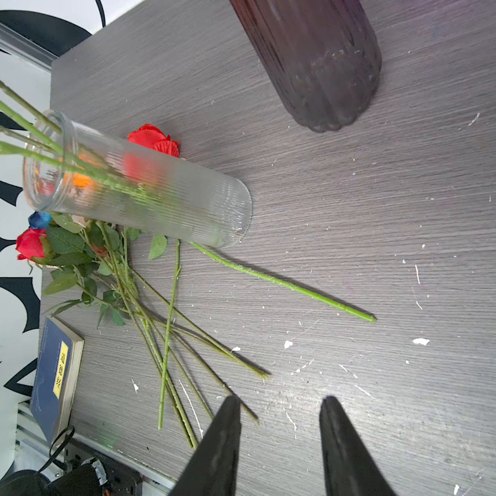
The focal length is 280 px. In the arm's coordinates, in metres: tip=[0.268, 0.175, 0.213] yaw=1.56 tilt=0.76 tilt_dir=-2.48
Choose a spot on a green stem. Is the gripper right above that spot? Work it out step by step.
Green stem: at (215, 257)
Going straight down, the gripper lands at: (278, 409)
Offset right in the image ~ -0.202 m
Offset up in the image ~ 0.070 m
Image right, in the arm's axes = (cos(yaw), sin(yaw)) = (cos(1.56), sin(1.56)) = (0.011, 1.000)
Image up, in the arm's axes = (-sin(yaw), cos(yaw)) = (-1.000, 0.011)
Move = offset right * image right + offset up * image up = -0.202 * (0.011, 1.000) + 0.070 * (-1.000, 0.011) = (-0.072, -0.201) m
Target = tip + move = (0.268, 0.175) + (-0.072, -0.201) = (0.196, -0.026) m
Distance to move = sqrt((-0.072)**2 + (-0.201)**2) = 0.214 m
Lined up (within 0.02 m)? 0.214 >= 0.02, so no
